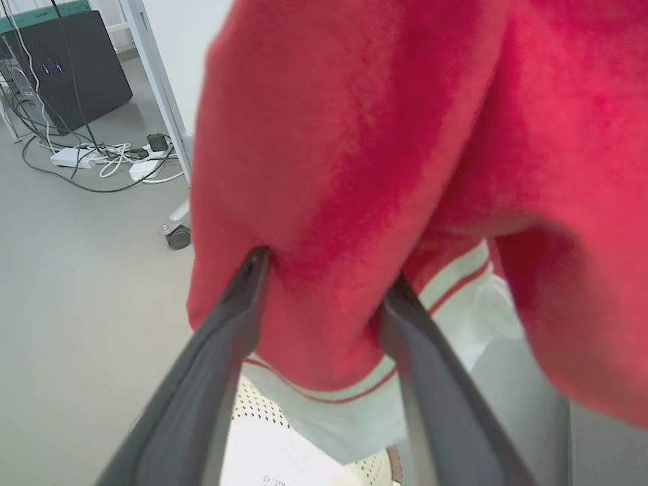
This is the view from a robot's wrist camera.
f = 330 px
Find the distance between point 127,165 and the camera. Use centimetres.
about 123.3 centimetres

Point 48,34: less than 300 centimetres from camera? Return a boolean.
true

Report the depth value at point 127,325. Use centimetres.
about 68.5 centimetres

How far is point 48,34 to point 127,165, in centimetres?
about 77.8 centimetres

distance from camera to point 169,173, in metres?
about 1.160 metres

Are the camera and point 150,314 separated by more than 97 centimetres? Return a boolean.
false

